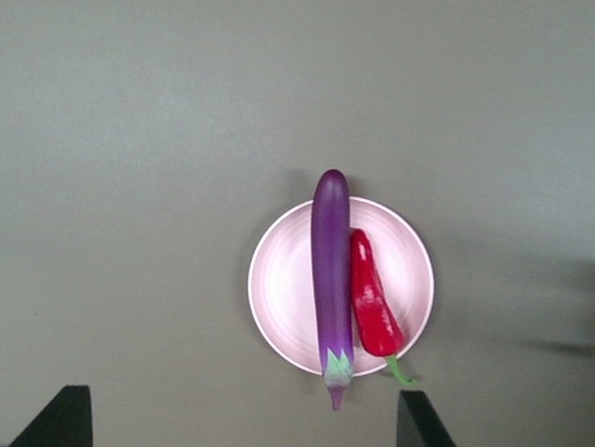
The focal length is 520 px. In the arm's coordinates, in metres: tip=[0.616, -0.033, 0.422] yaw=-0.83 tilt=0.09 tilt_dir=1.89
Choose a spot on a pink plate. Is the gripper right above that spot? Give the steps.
Pink plate: pixel (280, 267)
Going straight down, the gripper lands at: (300, 260)
Offset right in the picture ≈ -0.022 m
Offset up in the picture ≈ -0.007 m
Picture right, in the arm's axes = (cos(yaw), sin(yaw)) = (cos(-0.83), sin(-0.83)) = (0.675, -0.738)
Picture up, in the arm's axes = (-sin(yaw), cos(yaw)) = (0.738, 0.675)
Move = offset right × picture right + offset up × picture up = -0.022 × (0.675, -0.738) + (-0.007) × (0.738, 0.675) = (-0.020, 0.012) m
Goal = tip + move = (0.616, -0.033) + (-0.020, 0.012) = (0.596, -0.021) m
Distance to move = √((-0.020)² + 0.012²) = 0.023 m
Lined up (within 0.02 m)? 0.023 ≥ 0.02, so no
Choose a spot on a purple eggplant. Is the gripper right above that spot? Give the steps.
Purple eggplant: pixel (331, 204)
Going straight down, the gripper lands at: (300, 260)
Offset right in the picture ≈ 0.034 m
Offset up in the picture ≈ 0.062 m
Picture right, in the arm's axes = (cos(yaw), sin(yaw)) = (cos(-0.83), sin(-0.83)) = (0.675, -0.738)
Picture up, in the arm's axes = (-sin(yaw), cos(yaw)) = (0.738, 0.675)
Move = offset right × picture right + offset up × picture up = 0.034 × (0.675, -0.738) + 0.062 × (0.738, 0.675) = (0.069, 0.017) m
Goal = tip + move = (0.616, -0.033) + (0.069, 0.017) = (0.685, -0.016) m
Distance to move = √(0.069² + 0.017²) = 0.071 m
Lined up (within 0.02 m)? 0.071 ≥ 0.02, so no
